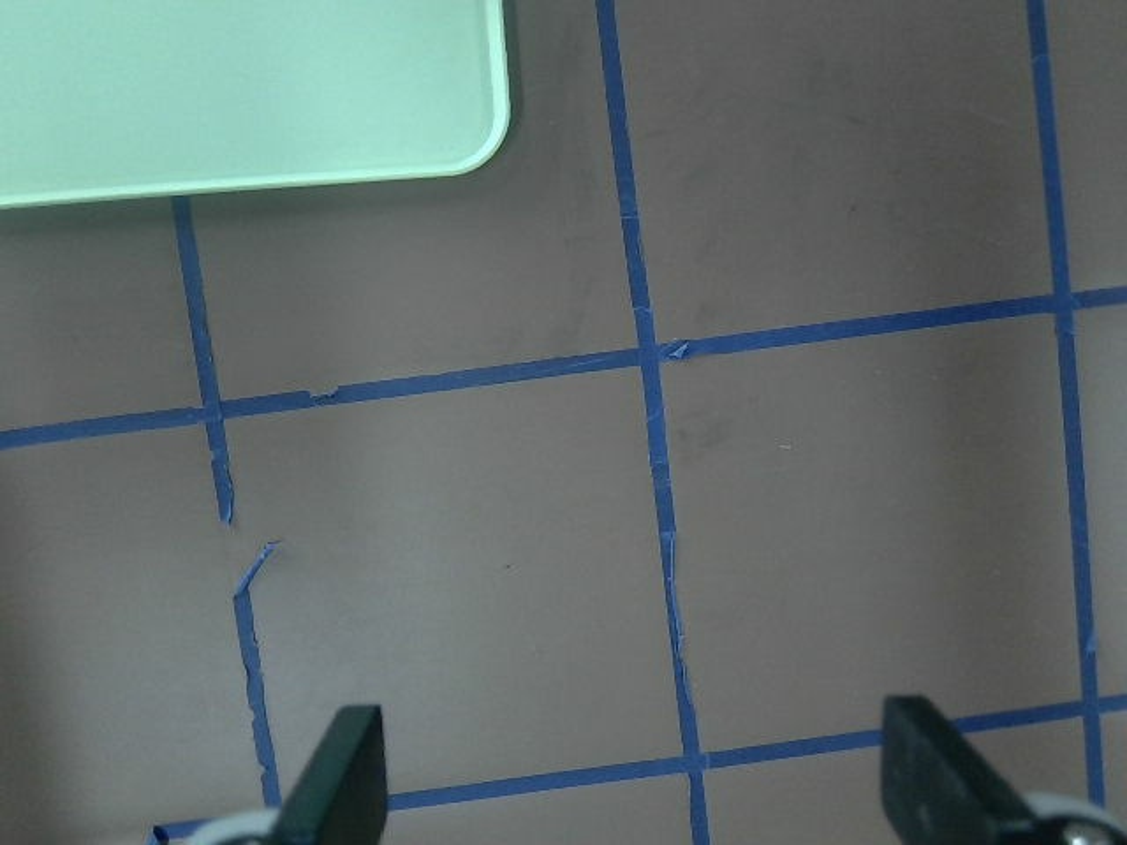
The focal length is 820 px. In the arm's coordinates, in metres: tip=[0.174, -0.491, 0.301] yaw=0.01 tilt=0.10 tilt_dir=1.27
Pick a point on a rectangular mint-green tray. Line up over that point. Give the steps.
Rectangular mint-green tray: at (131, 97)
Spot straight below the gripper: (578, 521)
Gap right in the picture ≈ -0.235 m
Gap up in the picture ≈ 0.235 m
Picture right, in the arm's axes = (cos(yaw), sin(yaw)) = (cos(0.01), sin(0.01)) = (1.000, 0.010)
Picture up, in the arm's axes = (-sin(yaw), cos(yaw)) = (-0.010, 1.000)
Move = gap right · picture right + gap up · picture up = -0.235 · (1.000, 0.010) + 0.235 · (-0.010, 1.000) = (-0.237, 0.233) m
Target = tip + move = (0.174, -0.491) + (-0.237, 0.233) = (-0.063, -0.258) m
Length of the move = √((-0.237)² + 0.233²) = 0.332 m
Lined up already (within 0.02 m)? 0.332 ≥ 0.02, so no
